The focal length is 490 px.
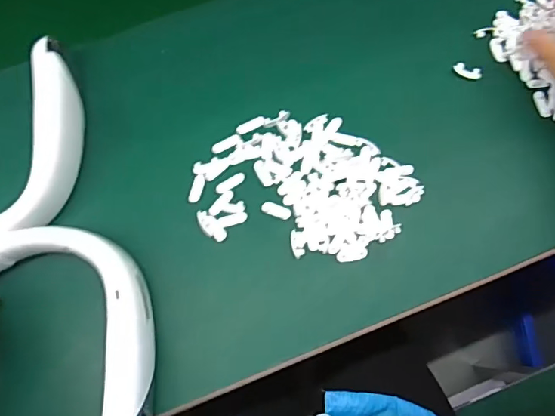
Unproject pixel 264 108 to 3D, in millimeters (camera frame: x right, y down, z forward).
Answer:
(-10, -103, 516)

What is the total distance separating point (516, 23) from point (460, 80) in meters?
0.088

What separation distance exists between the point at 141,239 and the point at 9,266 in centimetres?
12.2

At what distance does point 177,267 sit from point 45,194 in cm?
13.5

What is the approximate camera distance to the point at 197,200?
0.494 m

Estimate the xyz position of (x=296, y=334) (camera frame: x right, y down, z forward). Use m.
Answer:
(0.020, 0.117, 0.456)

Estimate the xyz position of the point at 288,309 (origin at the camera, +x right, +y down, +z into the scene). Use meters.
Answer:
(0.013, 0.096, 0.461)

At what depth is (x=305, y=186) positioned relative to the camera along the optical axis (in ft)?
1.582

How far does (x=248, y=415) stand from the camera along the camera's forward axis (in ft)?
2.151

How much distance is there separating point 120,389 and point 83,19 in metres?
0.441

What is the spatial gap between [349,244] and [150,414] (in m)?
0.227

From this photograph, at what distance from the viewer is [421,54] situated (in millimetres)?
513

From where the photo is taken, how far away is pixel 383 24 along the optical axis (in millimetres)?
530

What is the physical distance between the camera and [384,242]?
45.8 cm

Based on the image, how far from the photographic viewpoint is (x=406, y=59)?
51.3cm

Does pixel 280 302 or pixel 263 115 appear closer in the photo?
pixel 280 302

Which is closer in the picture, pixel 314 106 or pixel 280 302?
pixel 280 302

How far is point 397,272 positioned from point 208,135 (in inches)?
9.19

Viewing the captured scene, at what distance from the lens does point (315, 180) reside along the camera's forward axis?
0.483 metres

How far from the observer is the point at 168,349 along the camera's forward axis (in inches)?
18.03

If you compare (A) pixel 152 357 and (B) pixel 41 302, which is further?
(B) pixel 41 302
